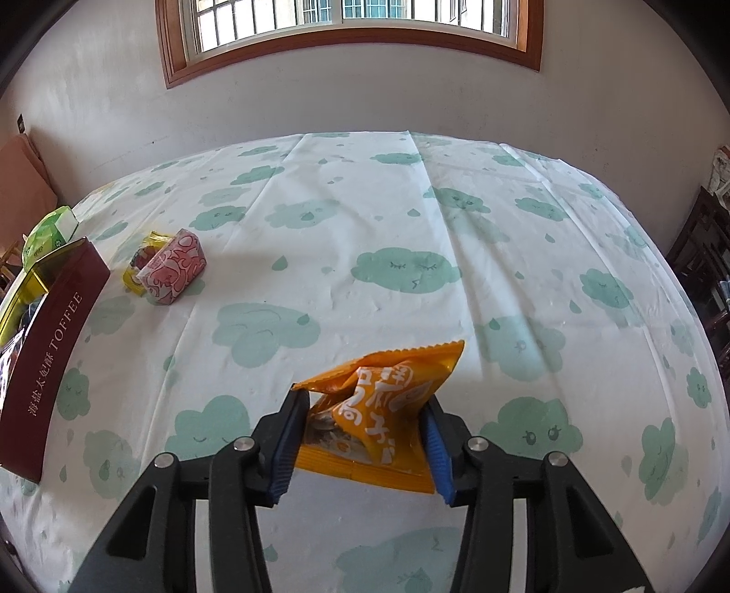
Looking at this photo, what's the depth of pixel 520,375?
133 millimeters
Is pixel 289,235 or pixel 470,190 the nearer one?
Pixel 289,235
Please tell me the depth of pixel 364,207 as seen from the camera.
237 millimeters
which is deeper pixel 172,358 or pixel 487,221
Pixel 487,221
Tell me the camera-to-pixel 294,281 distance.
181 millimeters
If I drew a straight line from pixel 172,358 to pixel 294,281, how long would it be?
96 millimeters
